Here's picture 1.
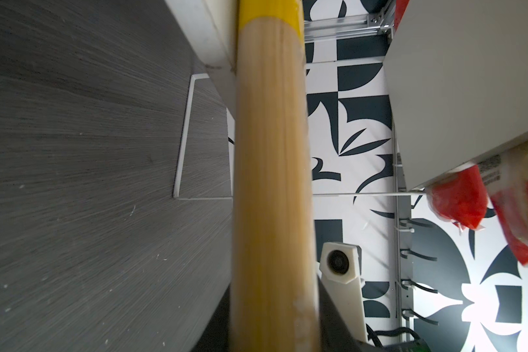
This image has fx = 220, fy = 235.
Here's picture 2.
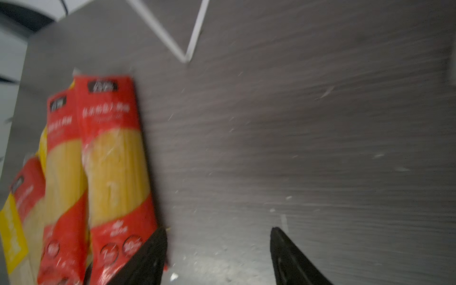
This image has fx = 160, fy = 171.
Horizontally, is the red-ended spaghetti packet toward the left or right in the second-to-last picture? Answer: Right.
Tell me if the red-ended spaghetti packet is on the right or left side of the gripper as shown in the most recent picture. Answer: Left.
